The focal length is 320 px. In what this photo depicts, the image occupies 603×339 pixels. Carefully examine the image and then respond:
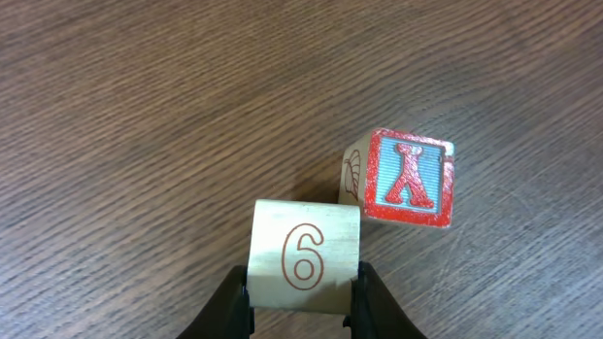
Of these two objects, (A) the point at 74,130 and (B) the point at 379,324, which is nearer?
(B) the point at 379,324

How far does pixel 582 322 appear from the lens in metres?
0.136

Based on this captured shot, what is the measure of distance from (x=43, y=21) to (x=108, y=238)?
0.090 metres

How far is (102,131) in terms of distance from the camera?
12.1 centimetres

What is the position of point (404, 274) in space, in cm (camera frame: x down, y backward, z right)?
(4.3, -12.8, 4.2)

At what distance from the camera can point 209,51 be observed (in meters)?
0.132

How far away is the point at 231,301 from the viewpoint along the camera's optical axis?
7.0 cm

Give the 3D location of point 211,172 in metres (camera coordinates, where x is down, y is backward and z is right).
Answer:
(0.001, -0.124, -0.035)

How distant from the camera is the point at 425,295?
0.128 m

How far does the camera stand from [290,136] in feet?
0.430

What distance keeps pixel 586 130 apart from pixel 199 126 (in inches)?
7.20

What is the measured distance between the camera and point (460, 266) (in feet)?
0.434

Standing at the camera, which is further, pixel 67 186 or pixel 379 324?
pixel 67 186

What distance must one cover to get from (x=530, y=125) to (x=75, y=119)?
0.198m

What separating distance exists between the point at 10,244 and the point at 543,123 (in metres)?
0.228

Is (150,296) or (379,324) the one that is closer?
(379,324)

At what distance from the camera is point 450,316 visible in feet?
0.421

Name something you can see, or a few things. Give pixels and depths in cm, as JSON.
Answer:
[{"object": "red-faced cube", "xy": [409, 180], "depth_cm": 10.3}]
